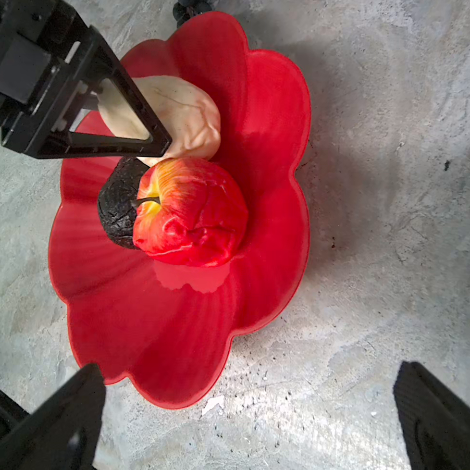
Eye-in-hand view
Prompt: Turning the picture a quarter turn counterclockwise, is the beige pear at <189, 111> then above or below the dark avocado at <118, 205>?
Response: above

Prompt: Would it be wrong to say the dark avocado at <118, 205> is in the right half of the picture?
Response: yes

